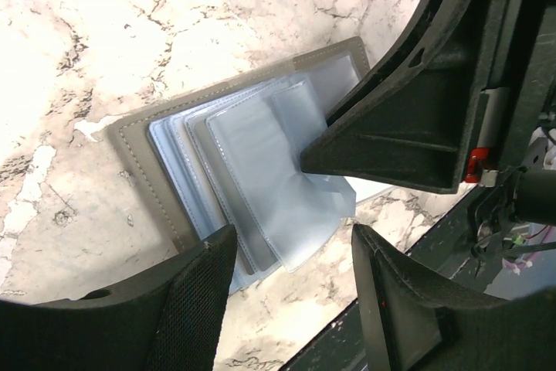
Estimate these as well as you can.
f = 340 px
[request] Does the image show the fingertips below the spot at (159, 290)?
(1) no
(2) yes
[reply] 1
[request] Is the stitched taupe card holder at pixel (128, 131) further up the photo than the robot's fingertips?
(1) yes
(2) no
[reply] 1
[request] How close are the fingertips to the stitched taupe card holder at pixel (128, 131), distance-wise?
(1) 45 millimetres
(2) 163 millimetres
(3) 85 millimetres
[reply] 3
